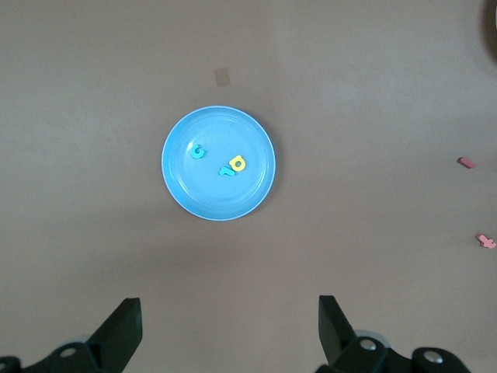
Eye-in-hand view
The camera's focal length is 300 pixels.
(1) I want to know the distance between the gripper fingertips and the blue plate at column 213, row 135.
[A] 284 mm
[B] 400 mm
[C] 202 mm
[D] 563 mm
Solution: B
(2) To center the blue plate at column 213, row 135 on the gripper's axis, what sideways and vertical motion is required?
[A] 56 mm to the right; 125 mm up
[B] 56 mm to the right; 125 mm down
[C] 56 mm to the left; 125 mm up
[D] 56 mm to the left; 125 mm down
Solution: C
